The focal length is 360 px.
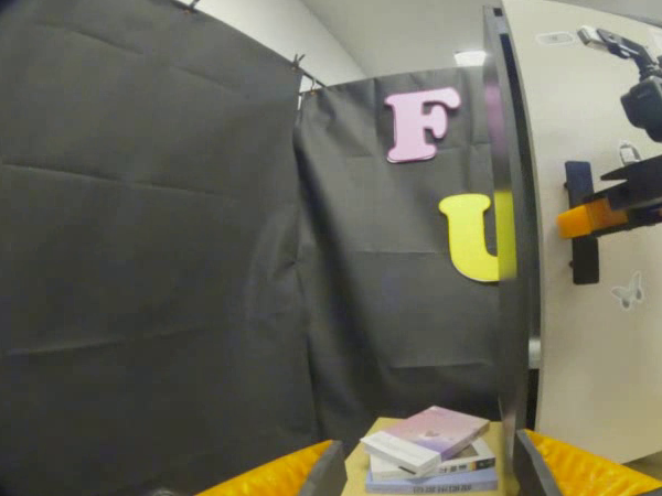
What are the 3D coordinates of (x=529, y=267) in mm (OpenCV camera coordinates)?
(238, 27, 378)

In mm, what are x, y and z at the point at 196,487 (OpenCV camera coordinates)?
(-419, 708, 694)

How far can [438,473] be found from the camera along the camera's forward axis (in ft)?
1.691

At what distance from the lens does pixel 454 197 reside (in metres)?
1.037

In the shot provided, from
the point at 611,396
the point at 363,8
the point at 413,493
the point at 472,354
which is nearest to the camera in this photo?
the point at 611,396

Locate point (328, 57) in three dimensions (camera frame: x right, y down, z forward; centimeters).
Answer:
(-10.4, -155.5, 223.3)

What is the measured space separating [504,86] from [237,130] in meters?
0.836

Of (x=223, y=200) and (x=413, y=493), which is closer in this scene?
(x=413, y=493)

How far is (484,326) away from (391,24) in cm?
251.6

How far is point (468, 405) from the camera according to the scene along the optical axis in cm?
90.9

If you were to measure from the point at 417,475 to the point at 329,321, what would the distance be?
0.650 m

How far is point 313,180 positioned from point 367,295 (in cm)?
48.8

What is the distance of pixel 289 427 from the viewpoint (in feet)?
3.163

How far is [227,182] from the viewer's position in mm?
985

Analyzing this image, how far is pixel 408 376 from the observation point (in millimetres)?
991

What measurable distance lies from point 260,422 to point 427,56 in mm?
3083

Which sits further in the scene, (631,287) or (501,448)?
(501,448)

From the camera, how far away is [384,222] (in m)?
1.103

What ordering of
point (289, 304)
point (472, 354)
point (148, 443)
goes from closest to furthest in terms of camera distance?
point (148, 443) < point (472, 354) < point (289, 304)

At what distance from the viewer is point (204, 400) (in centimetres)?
81.3

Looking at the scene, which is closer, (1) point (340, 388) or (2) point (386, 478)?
(2) point (386, 478)

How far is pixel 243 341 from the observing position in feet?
3.137

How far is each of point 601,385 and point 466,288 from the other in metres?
0.670
